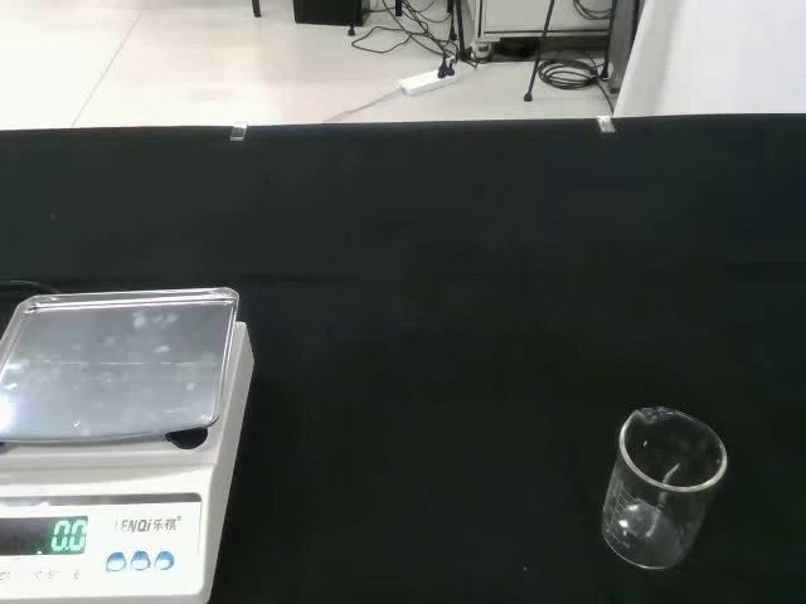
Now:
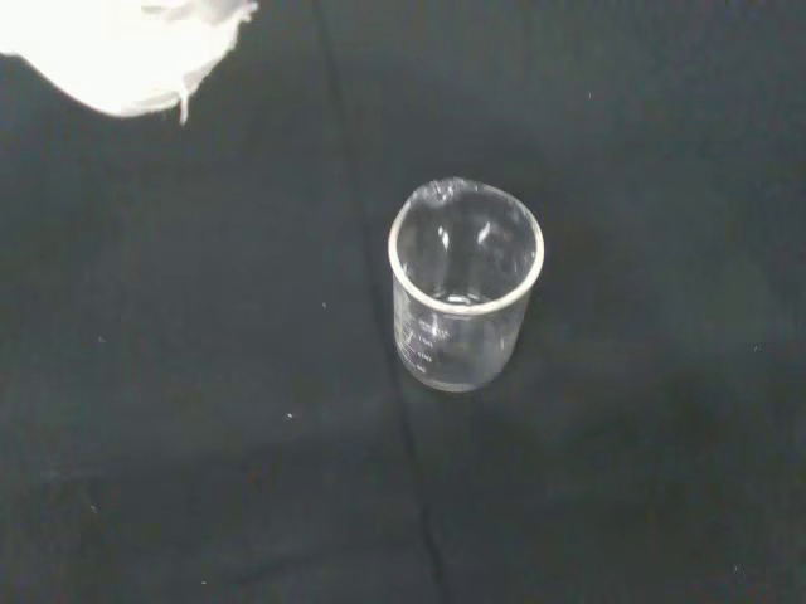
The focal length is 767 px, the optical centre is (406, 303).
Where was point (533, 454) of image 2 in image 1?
out of view
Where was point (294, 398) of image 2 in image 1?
[527, 555]
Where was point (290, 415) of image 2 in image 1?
[525, 567]
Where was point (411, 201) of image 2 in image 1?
[631, 418]
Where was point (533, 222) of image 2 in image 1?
[719, 441]
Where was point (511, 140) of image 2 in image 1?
[680, 397]
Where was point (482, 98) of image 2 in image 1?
[657, 367]
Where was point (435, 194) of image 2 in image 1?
[646, 416]
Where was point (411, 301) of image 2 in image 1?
[635, 480]
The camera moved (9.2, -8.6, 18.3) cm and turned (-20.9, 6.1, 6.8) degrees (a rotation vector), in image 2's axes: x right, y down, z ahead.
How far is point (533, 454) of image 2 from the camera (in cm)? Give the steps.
In image 1: out of view, so can't triangulate
Depth by eye ~ 38.8 cm
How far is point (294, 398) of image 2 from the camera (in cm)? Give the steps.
In image 1: (527, 555)
Lens distortion: small
Corrected for the turn = (527, 555) rotated by (20.9, -6.1, -6.8) degrees = (451, 256)
Disparity in x = 451 - 294 = 157 px
Pixels from centre = 451 - 406 = 45 px
Depth = (focal length * move right - pixels from centre * move ahead) / disparity = (767 * 9.2 - 45 * 18.3) / 157 = (7056.4 - 823.5) / 157 = 6232.9 / 157 = 39.7 cm
